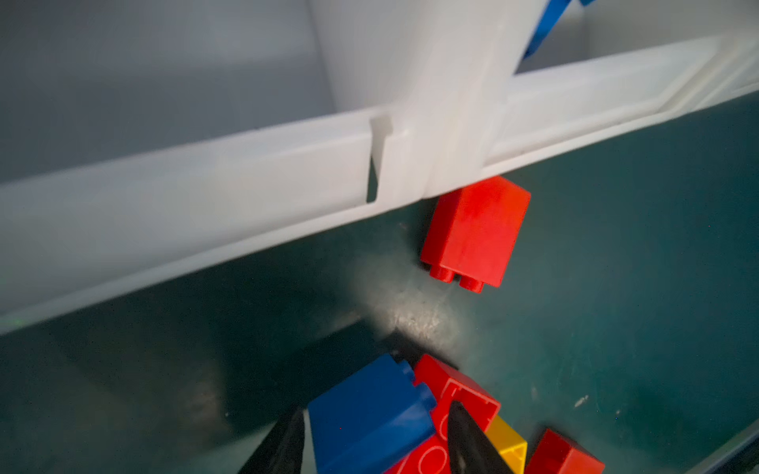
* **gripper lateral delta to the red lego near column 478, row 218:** right by 4.1 centimetres
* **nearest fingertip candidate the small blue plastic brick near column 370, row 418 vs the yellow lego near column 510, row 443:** the small blue plastic brick
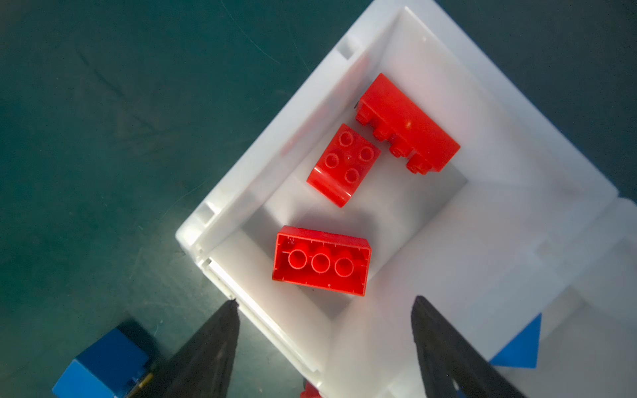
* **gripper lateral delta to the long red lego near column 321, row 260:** right by 0.3 centimetres
